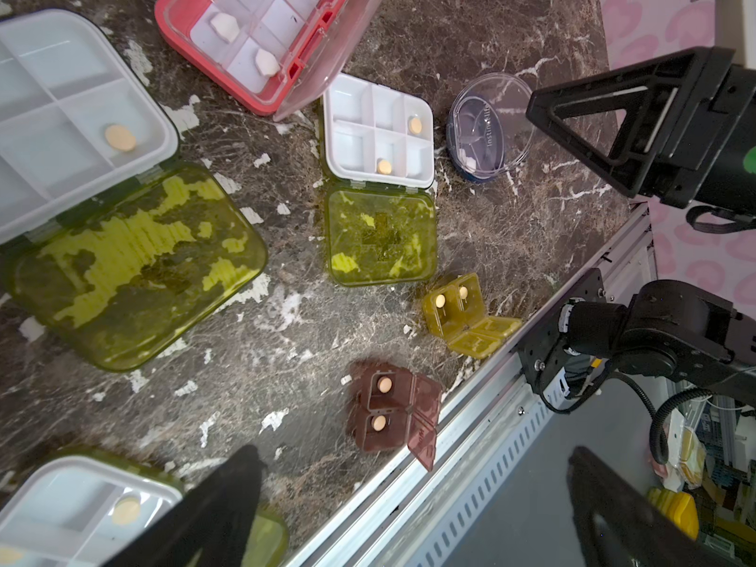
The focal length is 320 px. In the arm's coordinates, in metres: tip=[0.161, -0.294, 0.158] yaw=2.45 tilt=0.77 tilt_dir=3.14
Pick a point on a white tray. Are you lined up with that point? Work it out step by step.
White tray: pixel (368, 113)
Spot straight below the gripper: (280, 360)
Gap right in the picture ≈ 0.056 m
Gap up in the picture ≈ 0.163 m
Picture right, in the arm's axes = (cos(yaw), sin(yaw)) = (cos(2.45), sin(2.45)) = (-0.770, 0.638)
Picture up, in the arm's axes = (-sin(yaw), cos(yaw)) = (-0.638, -0.770)
Move = gap right * picture right + gap up * picture up = 0.056 * (-0.770, 0.638) + 0.163 * (-0.638, -0.770) = (-0.147, -0.090) m
New position = tip + move = (0.161, -0.294) + (-0.147, -0.090) = (0.014, -0.384) m
Length of the move = sqrt((-0.147)^2 + (-0.090)^2) = 0.172 m
Lined up (within 0.02 m)? 0.172 >= 0.02, so no
